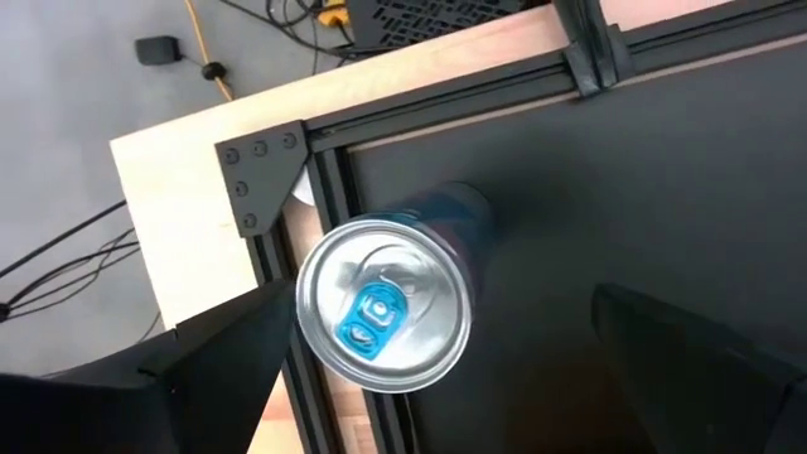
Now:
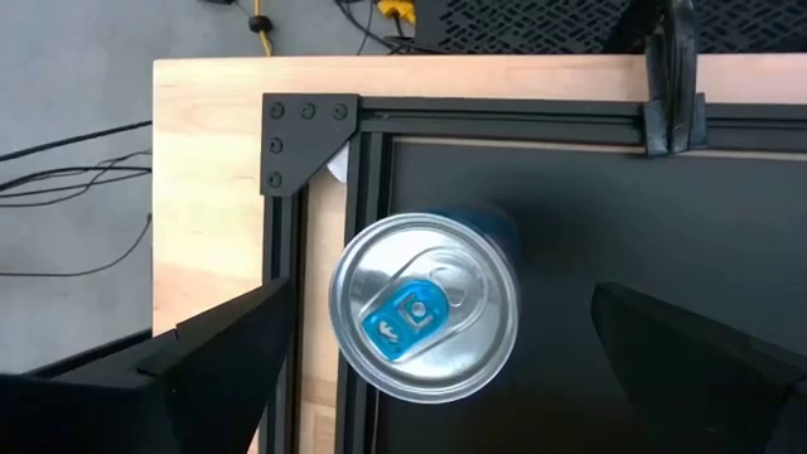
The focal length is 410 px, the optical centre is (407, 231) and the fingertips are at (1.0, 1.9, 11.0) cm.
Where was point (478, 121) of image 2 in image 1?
[418, 111]
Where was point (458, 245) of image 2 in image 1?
[401, 241]
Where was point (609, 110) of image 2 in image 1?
[535, 65]
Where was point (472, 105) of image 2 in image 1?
[406, 98]
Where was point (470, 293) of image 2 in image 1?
[421, 281]
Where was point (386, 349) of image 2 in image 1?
[363, 352]
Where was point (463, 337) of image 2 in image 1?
[425, 323]
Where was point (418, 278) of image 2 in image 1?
[372, 279]
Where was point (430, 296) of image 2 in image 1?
[387, 294]
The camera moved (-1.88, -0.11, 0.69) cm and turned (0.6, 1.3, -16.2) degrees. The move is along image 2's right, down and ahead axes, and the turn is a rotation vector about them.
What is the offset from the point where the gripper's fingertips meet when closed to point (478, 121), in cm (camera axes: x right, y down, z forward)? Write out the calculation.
Same point in image 1: (418, 111)
Lens distortion: small
Corrected for the turn = (418, 111) rotated by (-0.6, -1.3, 16.2) degrees = (441, 122)
Shift in x = 441 - 478 = -37 px
Pixels from centre = 441 - 407 = 34 px
Depth = (focal length * move right - pixels from centre * move ahead) / shift = (410 * (-1.88) - 34 * 0.69) / (-37) = (-770.8 - 23.46) / (-37) = -794.26 / (-37) = 21.5 cm
Right of the camera = (x - centre x) * depth / focal length = (478 - 407) * 21.5 / 410 = 3.7 cm
Down from the camera = (y - centre y) * depth / focal length = (121 - 231) * 21.5 / 410 = -5.8 cm
From the fingertips = (right, down, depth) - fingertips = (3.7, -5.8, 21.5) - (1.0, 1.9, 11.0) = (2.7, -7.7, 10.5) cm
Would closing now pinch that exact spot? no
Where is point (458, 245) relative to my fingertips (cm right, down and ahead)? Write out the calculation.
Same point in image 1: (401, 241)
Lens distortion: small
Corrected for the turn = (401, 241) rotated by (-0.6, -1.3, 16.2) degrees = (389, 242)
Shift in x = 389 - 458 = -69 px
Pixels from centre = 389 - 407 = -18 px
Depth = (focal length * move right - pixels from centre * move ahead) / shift = (410 * (-1.88) - (-18) * 0.69) / (-69) = (-770.8 - (-12.42)) / (-69) = -758.38 / (-69) = 11.0 cm
Right of the camera = (x - centre x) * depth / focal length = (458 - 407) * 11.0 / 410 = 1.4 cm
Down from the camera = (y - centre y) * depth / focal length = (245 - 231) * 11.0 / 410 = 0.4 cm
From the fingertips = (right, down, depth) - fingertips = (1.4, 0.4, 11.0) - (1.0, 1.9, 11.0) = (0.4, -1.5, 0.0) cm
Would closing now pinch that exact spot? maybe
